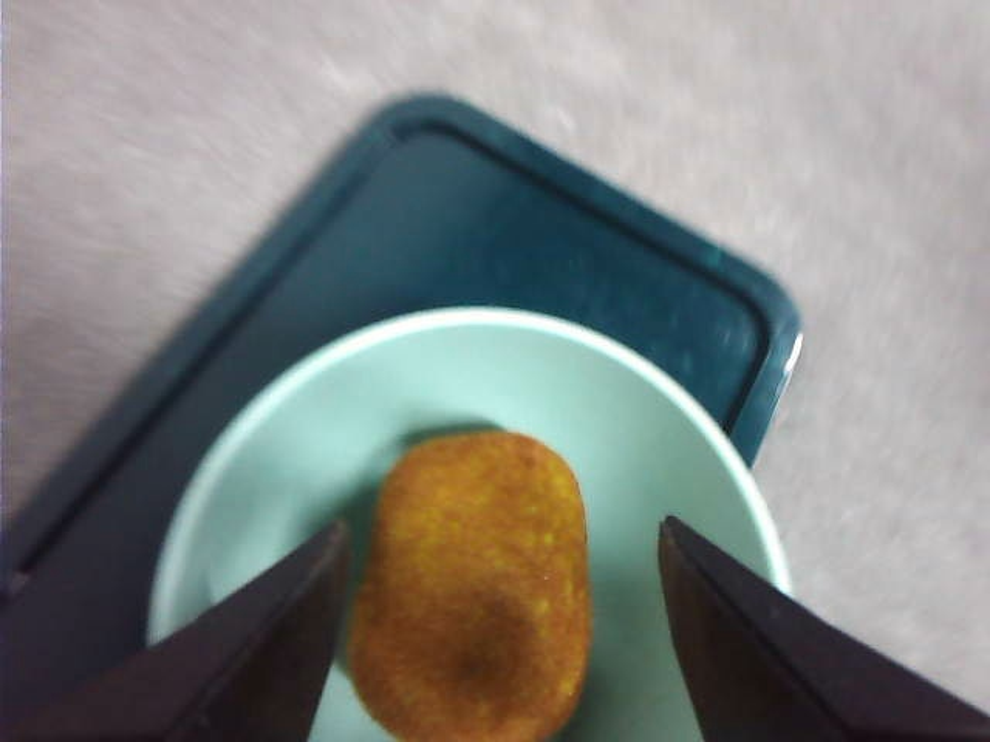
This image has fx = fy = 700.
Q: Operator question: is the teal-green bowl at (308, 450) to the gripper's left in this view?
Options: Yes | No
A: Yes
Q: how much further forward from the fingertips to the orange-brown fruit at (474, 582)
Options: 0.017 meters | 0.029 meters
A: 0.017 meters
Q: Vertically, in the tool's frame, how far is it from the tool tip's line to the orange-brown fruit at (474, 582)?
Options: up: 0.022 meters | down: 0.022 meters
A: down: 0.022 meters
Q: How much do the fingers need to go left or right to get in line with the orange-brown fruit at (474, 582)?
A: left: 0.008 meters
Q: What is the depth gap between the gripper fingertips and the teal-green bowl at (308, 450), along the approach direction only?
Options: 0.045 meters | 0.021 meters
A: 0.045 meters
